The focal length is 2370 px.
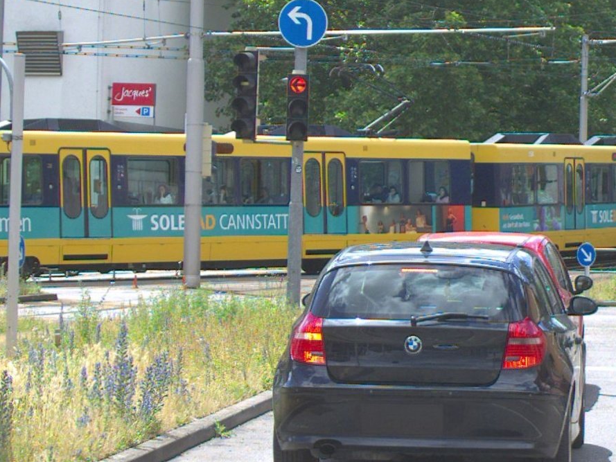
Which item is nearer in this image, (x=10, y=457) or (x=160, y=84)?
(x=10, y=457)

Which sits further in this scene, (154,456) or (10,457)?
(154,456)

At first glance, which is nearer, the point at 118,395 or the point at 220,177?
the point at 118,395

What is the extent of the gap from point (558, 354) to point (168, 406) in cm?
311

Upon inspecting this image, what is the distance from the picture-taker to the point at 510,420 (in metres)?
13.0

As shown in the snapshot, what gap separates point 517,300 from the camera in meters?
14.4

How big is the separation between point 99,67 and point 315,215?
22.4 meters

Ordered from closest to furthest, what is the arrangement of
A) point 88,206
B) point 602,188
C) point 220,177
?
point 220,177, point 88,206, point 602,188

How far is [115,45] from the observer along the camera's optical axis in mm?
78864

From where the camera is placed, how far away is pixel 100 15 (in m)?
79.0

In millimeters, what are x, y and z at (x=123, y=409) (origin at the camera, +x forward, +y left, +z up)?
(15459, 1198, -1158)

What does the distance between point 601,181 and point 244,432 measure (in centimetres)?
5245

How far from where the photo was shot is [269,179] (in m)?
57.6

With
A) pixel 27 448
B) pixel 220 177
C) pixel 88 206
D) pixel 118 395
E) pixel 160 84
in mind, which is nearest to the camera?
pixel 27 448

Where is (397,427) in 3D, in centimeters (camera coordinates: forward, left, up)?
(1308, -49, -107)

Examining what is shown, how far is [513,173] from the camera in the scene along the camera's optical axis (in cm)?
6370

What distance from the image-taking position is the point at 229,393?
711 inches

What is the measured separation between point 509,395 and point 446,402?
0.34 meters

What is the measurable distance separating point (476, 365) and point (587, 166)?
54815 mm

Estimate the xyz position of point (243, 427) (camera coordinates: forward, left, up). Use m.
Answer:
(16.92, 0.46, -1.39)

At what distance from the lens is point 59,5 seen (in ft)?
261

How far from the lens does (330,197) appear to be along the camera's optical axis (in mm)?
58667

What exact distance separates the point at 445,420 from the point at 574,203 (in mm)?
53725
